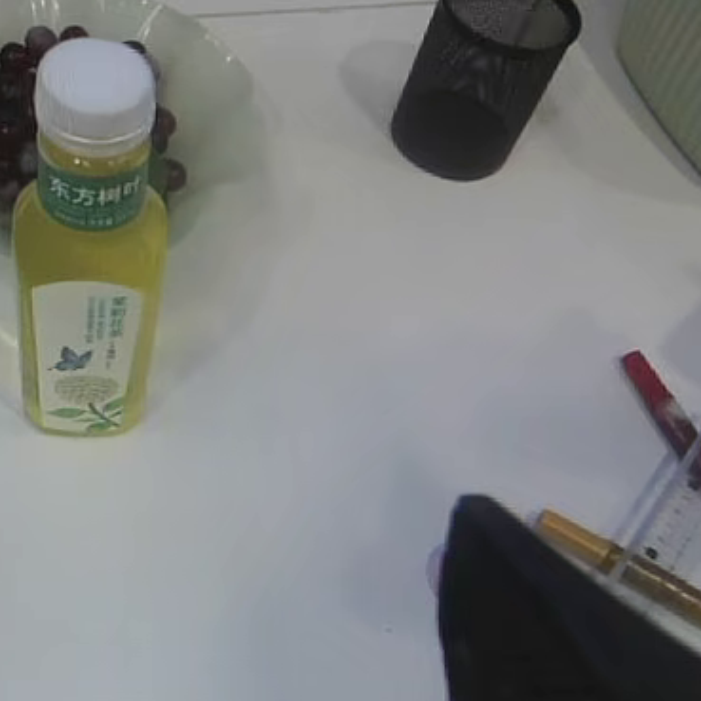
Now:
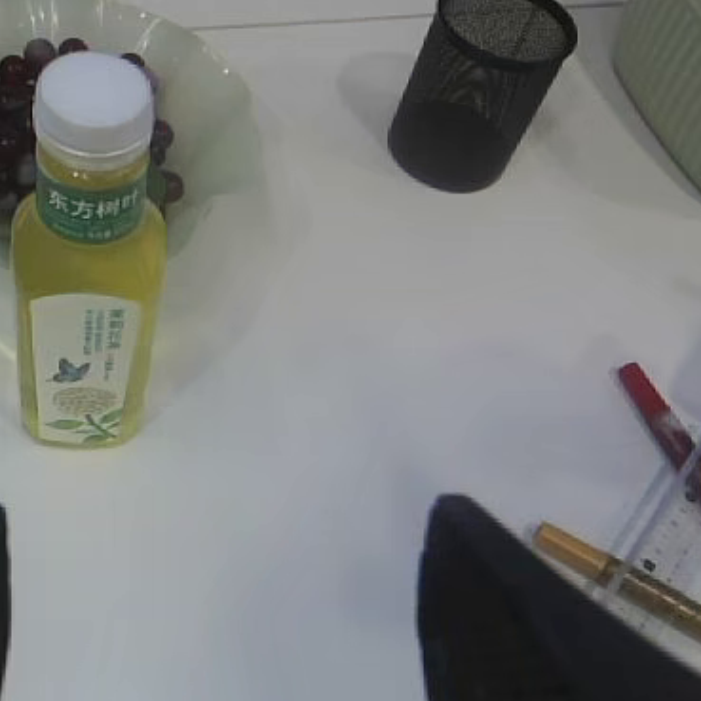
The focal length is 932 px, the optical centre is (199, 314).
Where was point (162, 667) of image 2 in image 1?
[164, 655]
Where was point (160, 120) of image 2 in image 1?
[162, 108]
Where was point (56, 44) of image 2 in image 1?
[57, 32]
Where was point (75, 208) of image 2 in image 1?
[76, 195]
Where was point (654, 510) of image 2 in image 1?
[657, 498]
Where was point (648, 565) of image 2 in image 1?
[651, 553]
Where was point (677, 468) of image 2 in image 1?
[680, 456]
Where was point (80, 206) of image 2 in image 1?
[82, 193]
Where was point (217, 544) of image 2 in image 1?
[219, 532]
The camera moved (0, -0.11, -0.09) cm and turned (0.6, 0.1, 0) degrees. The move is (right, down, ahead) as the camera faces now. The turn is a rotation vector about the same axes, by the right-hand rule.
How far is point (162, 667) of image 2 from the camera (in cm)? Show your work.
Match in image 1: (164, 655)
Lens distortion: small
With the camera's turn undone = (164, 655) rotated by (-0.6, -0.1, 0) degrees = (162, 666)
Disparity in y = 666 - 667 = -1 px, too small to triangulate
Depth by eye ~ 40.4 cm
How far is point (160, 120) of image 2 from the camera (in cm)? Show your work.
Match in image 1: (162, 108)
Lens distortion: small
With the camera's turn undone = (162, 108) rotated by (-0.6, -0.1, 0) degrees = (160, 118)
Disparity in y = 118 - 120 = -2 px, too small to triangulate
Depth by eye ~ 56.7 cm
